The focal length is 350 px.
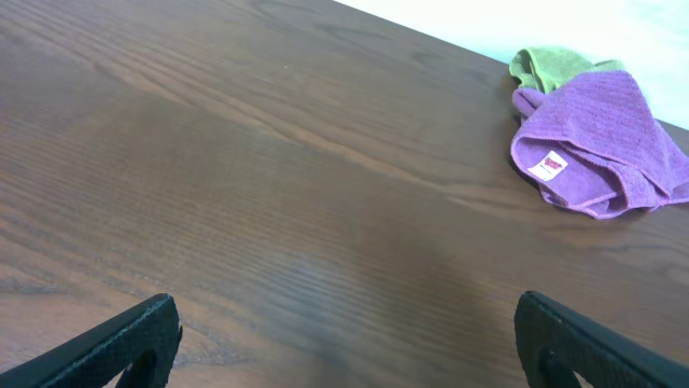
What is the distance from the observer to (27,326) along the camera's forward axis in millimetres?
180

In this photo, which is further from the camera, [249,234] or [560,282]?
[560,282]

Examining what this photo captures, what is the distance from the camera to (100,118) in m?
0.281

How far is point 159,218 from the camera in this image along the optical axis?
237mm

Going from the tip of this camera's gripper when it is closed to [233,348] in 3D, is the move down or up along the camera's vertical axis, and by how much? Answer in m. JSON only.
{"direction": "down", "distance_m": 0.054}

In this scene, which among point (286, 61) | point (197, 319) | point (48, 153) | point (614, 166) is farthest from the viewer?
point (286, 61)

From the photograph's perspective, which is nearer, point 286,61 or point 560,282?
point 560,282

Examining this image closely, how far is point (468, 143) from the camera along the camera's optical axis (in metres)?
0.384

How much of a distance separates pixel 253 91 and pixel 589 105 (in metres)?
0.348

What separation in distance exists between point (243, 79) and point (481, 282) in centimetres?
29.5

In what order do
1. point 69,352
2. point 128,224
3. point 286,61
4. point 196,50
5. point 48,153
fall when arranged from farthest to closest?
point 286,61
point 196,50
point 48,153
point 128,224
point 69,352

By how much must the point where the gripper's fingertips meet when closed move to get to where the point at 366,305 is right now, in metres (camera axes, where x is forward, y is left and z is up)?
(0.139, -0.017, -0.041)

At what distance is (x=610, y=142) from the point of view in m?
0.345

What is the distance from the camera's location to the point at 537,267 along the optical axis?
29.3cm

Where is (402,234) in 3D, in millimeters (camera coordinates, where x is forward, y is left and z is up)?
(280, -49, -34)

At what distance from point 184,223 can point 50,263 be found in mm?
75

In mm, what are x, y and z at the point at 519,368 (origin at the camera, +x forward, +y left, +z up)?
(231, -119, -117)

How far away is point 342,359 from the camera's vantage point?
8.17 inches

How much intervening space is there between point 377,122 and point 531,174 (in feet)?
0.537

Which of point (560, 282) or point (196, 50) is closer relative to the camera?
point (560, 282)

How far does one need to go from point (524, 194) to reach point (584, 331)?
12.35 inches

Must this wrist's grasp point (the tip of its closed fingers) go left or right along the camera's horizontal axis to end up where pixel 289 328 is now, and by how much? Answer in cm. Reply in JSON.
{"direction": "left", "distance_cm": 3.2}

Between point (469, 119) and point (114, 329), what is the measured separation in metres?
0.417

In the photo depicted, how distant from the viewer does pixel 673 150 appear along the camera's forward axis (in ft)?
1.351

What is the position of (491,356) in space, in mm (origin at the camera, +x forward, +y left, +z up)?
(232, -100, -110)

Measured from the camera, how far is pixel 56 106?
0.911 ft

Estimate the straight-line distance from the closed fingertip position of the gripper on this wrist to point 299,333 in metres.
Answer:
0.129
